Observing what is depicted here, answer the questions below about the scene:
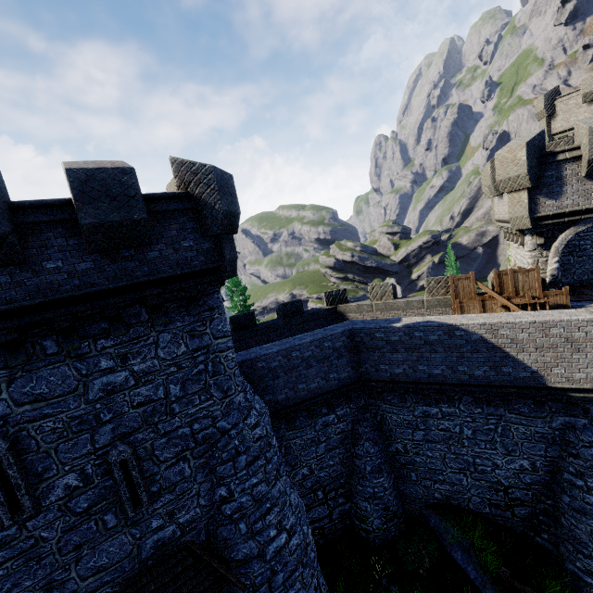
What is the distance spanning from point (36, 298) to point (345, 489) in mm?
15147

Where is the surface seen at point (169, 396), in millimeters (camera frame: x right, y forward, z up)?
(-3683, 8570, -2879)

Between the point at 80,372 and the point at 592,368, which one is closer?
the point at 80,372

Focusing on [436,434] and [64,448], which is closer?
[64,448]

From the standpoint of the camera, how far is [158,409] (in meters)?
8.44

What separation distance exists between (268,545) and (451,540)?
28.9 feet

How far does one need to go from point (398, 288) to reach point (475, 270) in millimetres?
22533

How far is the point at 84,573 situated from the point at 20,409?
4688 millimetres

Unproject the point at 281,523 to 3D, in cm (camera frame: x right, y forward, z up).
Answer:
(-52, 1014, -778)

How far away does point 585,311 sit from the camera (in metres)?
10.3

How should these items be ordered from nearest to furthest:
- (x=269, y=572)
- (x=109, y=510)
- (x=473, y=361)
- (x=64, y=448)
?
1. (x=64, y=448)
2. (x=109, y=510)
3. (x=269, y=572)
4. (x=473, y=361)

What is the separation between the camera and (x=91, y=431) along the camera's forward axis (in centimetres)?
756

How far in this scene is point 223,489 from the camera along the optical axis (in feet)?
31.0

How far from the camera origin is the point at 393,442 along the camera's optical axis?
14.5 meters

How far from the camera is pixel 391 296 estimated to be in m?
16.6

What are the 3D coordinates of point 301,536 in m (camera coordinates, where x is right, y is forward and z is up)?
(0.18, 10.58, -8.55)

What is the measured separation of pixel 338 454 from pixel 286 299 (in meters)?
61.9

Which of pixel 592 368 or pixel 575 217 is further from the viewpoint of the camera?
pixel 575 217

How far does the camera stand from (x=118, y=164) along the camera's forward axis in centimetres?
713

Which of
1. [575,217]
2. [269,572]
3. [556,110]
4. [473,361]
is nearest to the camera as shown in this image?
[269,572]

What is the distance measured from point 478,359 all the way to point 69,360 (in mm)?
13364

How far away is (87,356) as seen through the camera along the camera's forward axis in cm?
745

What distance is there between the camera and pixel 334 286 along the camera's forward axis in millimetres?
70375
